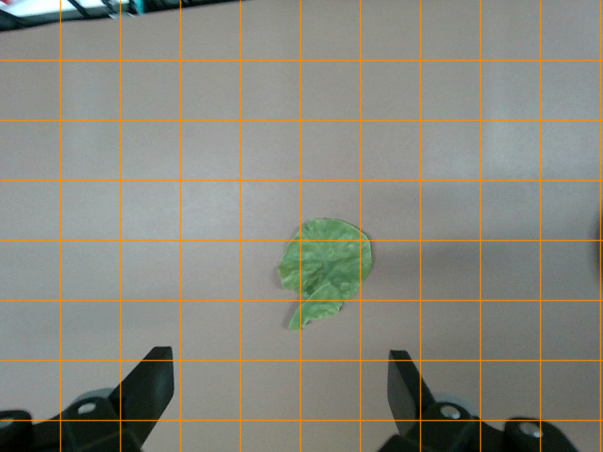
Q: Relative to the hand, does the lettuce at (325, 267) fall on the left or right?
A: Right
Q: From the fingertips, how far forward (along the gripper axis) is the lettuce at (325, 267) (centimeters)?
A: 28.0 centimeters
